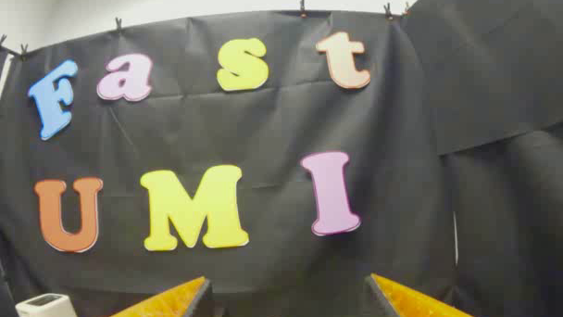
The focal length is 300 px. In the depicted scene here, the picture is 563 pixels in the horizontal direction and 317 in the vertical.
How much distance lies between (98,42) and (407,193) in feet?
4.712

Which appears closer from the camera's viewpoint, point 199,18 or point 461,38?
point 461,38

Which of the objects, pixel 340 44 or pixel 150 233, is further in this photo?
pixel 340 44

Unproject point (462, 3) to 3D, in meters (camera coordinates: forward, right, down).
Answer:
(0.792, 0.656, -0.649)

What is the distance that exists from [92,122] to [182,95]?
1.208 feet

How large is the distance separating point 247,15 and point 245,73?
34.2 centimetres

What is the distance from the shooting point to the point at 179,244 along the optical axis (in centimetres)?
90.4

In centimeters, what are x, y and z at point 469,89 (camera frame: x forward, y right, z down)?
(84.6, 64.3, -27.2)

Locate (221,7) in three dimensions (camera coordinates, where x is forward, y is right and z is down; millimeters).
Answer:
(1160, -268, -767)

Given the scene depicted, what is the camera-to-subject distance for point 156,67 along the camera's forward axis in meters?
1.033

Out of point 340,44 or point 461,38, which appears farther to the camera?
point 340,44

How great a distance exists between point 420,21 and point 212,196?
116.3 centimetres

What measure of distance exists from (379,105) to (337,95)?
6.48 inches

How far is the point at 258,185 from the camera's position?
98.8 centimetres

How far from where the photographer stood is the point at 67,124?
0.913m

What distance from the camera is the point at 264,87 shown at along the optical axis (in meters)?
1.079

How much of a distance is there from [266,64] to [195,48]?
0.294 metres

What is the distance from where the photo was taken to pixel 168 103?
40.07 inches

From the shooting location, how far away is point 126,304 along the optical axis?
2.614ft

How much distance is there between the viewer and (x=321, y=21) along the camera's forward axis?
1.173 meters

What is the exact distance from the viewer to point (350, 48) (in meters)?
1.136
